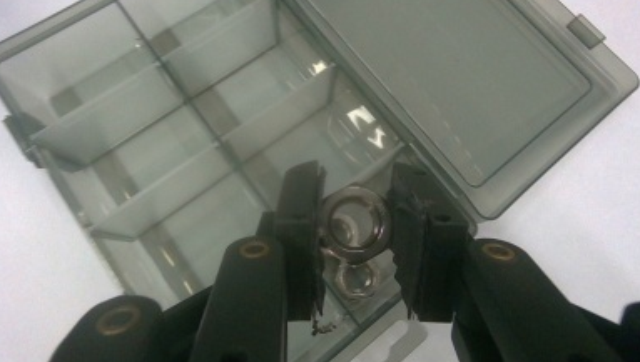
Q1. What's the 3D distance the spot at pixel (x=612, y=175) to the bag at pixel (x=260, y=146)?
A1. Not in the image.

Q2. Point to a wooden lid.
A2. Not in the image.

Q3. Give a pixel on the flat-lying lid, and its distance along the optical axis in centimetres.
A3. (x=457, y=69), 21.2cm

